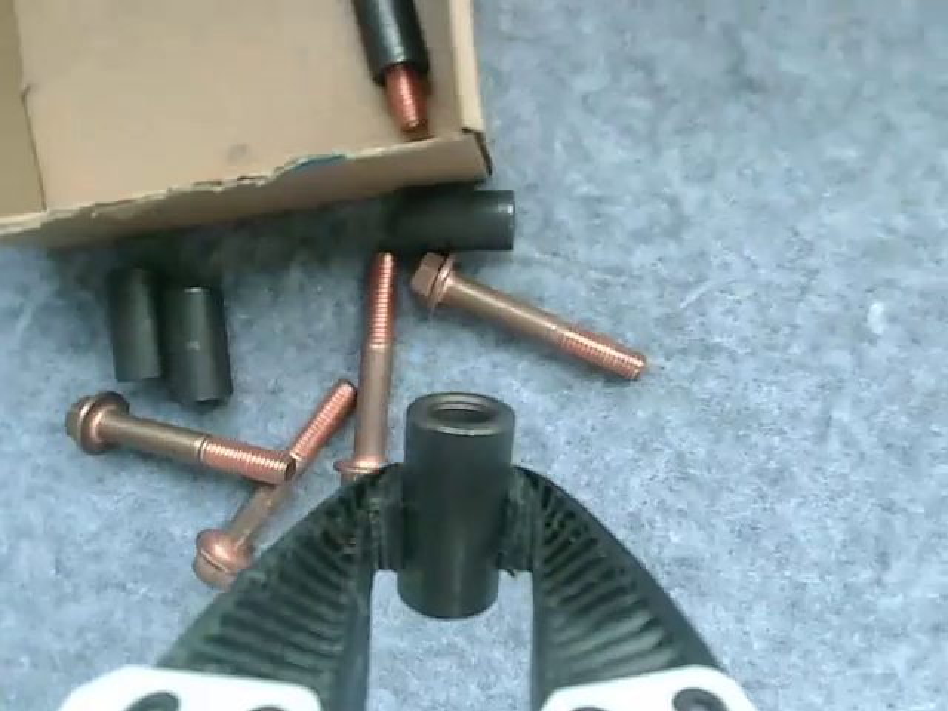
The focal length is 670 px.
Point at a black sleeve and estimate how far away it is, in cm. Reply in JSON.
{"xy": [456, 443], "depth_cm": 10.2}
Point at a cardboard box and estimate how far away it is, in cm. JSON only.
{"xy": [251, 184], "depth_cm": 16.6}
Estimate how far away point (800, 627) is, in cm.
20.7
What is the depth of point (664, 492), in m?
0.209
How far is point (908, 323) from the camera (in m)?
0.200
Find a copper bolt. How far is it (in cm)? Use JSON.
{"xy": [526, 314], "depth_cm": 20.2}
